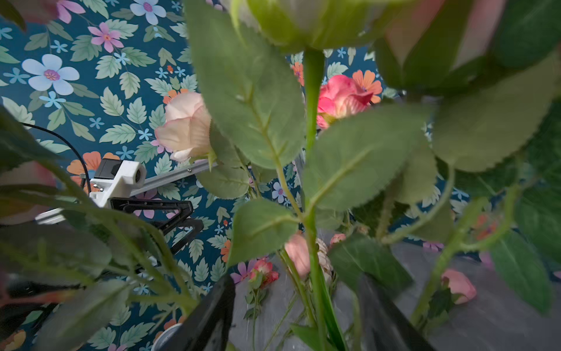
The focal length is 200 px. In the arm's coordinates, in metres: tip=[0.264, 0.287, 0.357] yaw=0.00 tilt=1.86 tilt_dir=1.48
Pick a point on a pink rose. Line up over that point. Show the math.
Pink rose: pixel (182, 135)
Going straight down, the gripper lands at: (290, 283)
Gap right in the picture ≈ -0.084 m
Gap up in the picture ≈ 0.110 m
Picture right, in the arm's axes = (cos(yaw), sin(yaw)) = (cos(0.00), sin(0.00)) = (1.000, 0.000)
Picture up, in the arm's axes = (-sin(yaw), cos(yaw)) = (0.000, 1.000)
Move = gap right × picture right + gap up × picture up = -0.084 × (1.000, 0.000) + 0.110 × (0.000, 1.000) = (-0.084, 0.110) m
Target = tip + move = (0.264, 0.287) + (-0.084, 0.110) = (0.180, 0.397) m
Length of the move = √((-0.084)² + 0.110²) = 0.138 m
Lined up already (within 0.02 m)? 0.138 ≥ 0.02, so no
